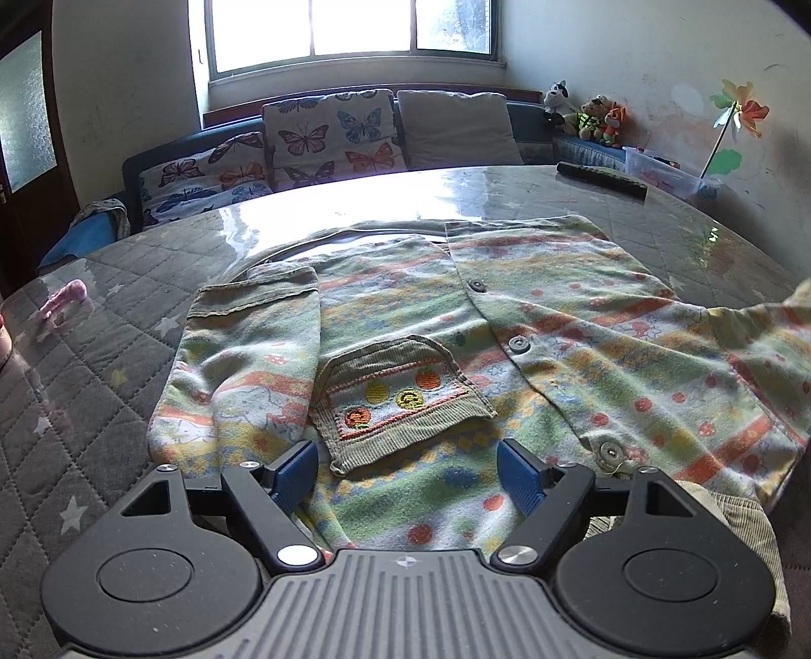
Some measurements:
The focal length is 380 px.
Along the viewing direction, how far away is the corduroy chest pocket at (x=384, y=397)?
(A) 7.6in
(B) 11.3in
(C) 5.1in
(A)
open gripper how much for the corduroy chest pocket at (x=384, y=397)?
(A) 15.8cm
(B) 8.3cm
(B)
